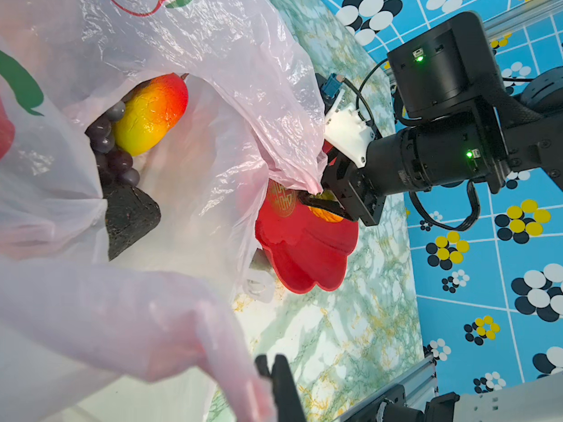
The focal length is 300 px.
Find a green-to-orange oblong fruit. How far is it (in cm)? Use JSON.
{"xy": [157, 105], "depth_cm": 25.3}
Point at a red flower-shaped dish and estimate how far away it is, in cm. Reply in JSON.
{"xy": [308, 245], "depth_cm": 43.8}
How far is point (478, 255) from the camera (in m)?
0.718
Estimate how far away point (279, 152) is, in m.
0.250
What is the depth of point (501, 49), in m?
0.742
